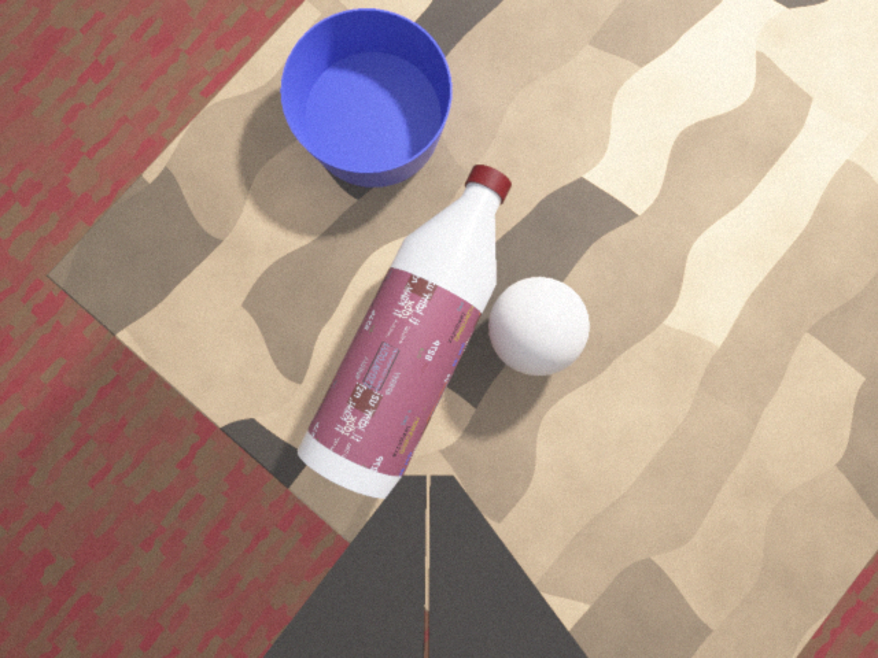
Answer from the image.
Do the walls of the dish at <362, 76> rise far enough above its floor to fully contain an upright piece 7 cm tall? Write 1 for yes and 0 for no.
0
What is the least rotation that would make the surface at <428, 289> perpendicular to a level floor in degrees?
86°
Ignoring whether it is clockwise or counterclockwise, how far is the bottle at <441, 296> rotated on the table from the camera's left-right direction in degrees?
64°
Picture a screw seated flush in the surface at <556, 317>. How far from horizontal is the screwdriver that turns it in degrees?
80°
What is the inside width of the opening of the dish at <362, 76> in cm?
11 cm
